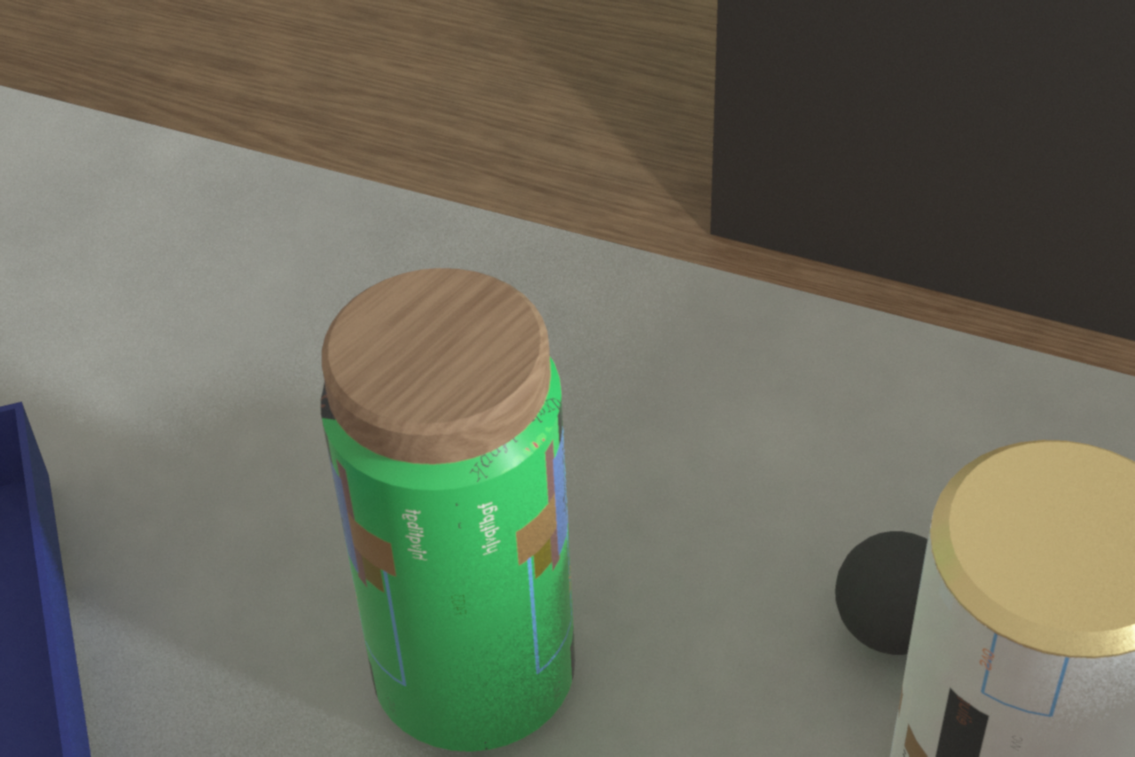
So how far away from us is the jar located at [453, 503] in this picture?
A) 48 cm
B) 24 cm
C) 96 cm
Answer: A
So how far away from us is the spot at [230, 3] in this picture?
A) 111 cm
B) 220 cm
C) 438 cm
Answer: B
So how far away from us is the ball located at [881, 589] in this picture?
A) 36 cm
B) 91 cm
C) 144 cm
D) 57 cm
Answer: D
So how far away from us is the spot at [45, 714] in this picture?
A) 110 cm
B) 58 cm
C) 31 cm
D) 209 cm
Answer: B
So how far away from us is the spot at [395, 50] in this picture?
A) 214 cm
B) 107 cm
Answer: A
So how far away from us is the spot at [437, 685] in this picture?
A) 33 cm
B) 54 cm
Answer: B
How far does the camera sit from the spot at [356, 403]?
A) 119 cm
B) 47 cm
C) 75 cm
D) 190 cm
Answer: B
